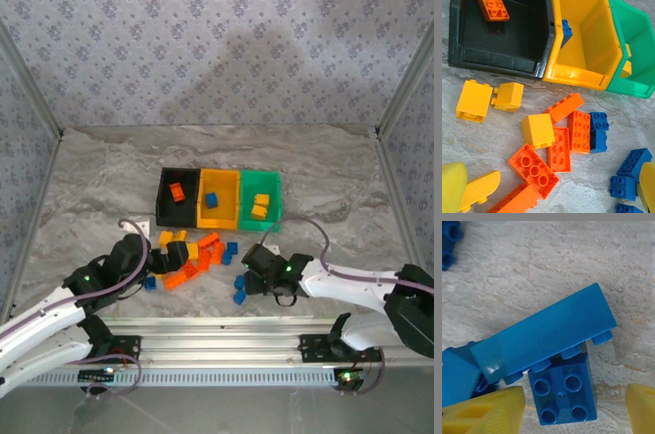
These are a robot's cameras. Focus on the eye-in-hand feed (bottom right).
How far is the square four-stud blue brick seen at <563, 396> laterally from where the fingertips are? Give it in metres. Number only. Positive means left.
=> 0.006
Need depth of the square four-stud blue brick seen at <563, 396> from the camera. Give it in metres. Number only.
=> 0.089
